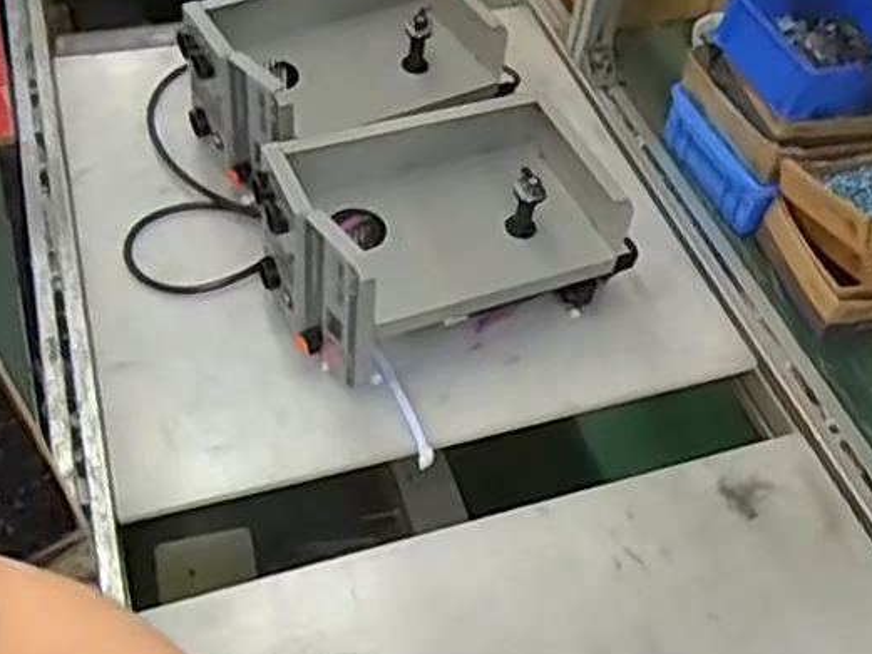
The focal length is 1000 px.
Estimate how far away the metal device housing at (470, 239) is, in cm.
90.4
